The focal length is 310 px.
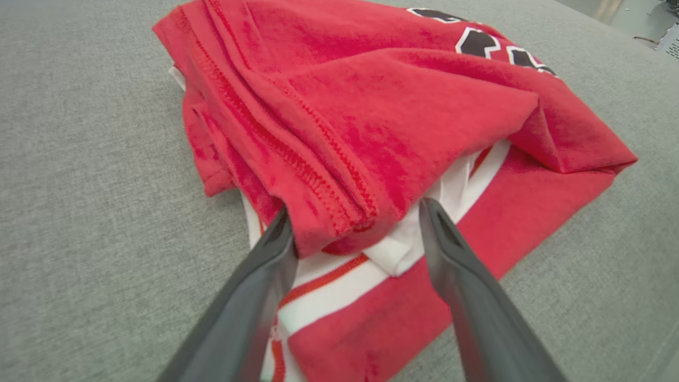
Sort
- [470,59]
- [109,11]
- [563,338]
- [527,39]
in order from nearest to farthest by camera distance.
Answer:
1. [563,338]
2. [470,59]
3. [109,11]
4. [527,39]

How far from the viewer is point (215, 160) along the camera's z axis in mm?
124

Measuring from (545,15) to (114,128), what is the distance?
0.483m

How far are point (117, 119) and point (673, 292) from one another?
0.310 m

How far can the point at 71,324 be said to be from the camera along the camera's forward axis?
9.8 cm

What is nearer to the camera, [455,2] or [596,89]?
[596,89]

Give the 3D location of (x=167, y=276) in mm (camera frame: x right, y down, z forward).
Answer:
(-62, 31, 111)

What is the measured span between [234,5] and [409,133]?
0.105 m

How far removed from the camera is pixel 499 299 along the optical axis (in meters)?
0.067

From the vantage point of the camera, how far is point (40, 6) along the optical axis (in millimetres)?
239

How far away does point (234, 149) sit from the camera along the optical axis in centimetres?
11.9

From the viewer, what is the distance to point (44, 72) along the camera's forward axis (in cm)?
17.3

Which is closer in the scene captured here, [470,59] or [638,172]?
[470,59]

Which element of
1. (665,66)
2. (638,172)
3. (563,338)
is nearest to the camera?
(563,338)

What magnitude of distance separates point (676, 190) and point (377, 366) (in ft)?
0.830

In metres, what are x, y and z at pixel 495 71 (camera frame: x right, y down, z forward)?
(0.076, -0.059, 0.144)

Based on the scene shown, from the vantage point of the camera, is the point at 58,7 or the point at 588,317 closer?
the point at 588,317

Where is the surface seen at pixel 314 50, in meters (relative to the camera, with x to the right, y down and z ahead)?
(-0.012, -0.070, 0.150)

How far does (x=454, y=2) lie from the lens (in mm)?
348

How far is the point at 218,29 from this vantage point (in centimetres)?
13.5

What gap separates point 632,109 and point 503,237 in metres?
0.226

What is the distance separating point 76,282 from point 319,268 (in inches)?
3.36

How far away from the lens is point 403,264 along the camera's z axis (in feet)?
0.336
